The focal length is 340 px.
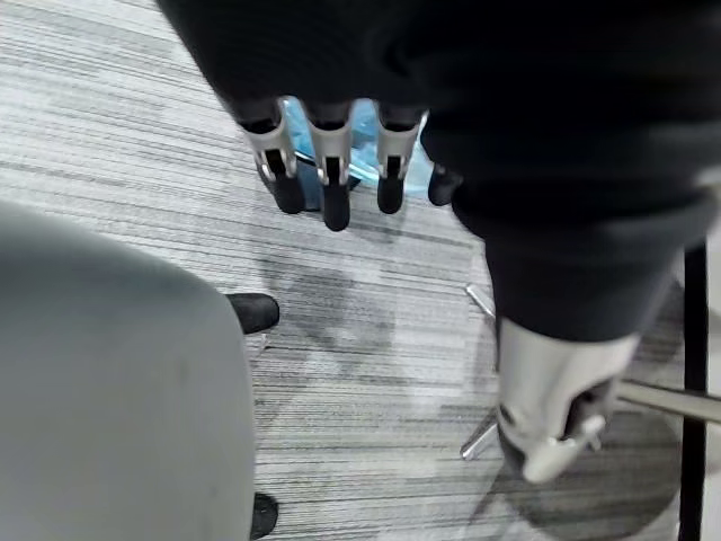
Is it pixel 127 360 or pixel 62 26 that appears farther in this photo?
pixel 62 26

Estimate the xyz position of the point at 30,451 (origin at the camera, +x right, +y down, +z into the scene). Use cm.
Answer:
(-9.0, 4.5, 8.8)

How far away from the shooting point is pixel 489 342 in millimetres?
663

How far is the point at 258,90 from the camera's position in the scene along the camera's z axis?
2.81 inches

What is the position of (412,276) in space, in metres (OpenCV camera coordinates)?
(0.078, -0.007, 0.623)

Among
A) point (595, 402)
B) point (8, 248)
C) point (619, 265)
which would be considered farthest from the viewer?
point (8, 248)

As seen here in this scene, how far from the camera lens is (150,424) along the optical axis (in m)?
0.122

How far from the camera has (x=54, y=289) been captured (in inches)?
4.06

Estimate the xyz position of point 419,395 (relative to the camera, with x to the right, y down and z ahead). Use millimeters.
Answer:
(88, 207, 611)

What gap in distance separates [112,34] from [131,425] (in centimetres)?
64.9

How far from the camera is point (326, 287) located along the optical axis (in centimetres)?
57.2

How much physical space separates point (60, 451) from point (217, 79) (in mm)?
108

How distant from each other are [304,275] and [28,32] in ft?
1.729

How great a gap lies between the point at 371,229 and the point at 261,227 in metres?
0.187

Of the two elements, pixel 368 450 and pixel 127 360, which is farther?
pixel 368 450

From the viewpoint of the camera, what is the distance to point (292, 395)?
544 mm

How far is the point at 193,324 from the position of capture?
0.505ft

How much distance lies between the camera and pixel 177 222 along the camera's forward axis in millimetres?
507

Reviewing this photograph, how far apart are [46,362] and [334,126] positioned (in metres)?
0.118

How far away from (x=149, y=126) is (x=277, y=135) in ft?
1.701

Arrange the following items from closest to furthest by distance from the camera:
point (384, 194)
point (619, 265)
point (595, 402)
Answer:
point (619, 265) → point (595, 402) → point (384, 194)

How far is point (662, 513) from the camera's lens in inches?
30.42
